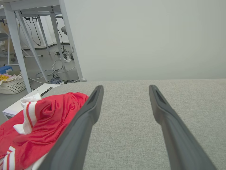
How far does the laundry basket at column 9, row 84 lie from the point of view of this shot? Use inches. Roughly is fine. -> It's roughly 43 in from the lens.
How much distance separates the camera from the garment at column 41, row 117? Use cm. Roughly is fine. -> It's about 23 cm away.
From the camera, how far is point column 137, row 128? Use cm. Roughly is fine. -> Roughly 26 cm.
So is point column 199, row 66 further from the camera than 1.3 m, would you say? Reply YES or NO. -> NO
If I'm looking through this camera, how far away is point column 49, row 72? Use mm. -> I'd say 1578 mm.
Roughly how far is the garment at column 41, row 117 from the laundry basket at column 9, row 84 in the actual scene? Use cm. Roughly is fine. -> Around 120 cm, point to point.
